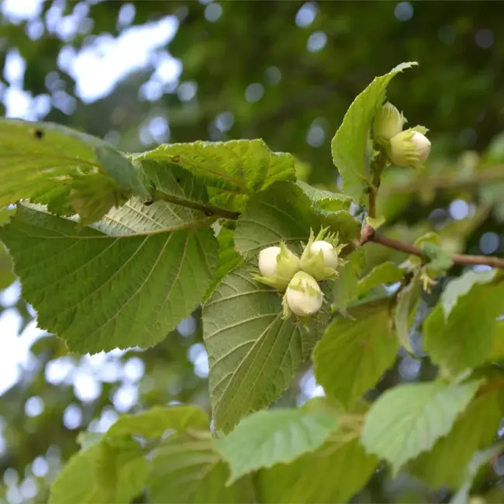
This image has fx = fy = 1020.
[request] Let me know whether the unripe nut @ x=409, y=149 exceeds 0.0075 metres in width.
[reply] yes
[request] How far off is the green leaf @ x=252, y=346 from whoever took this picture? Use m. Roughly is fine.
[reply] 0.47 metres
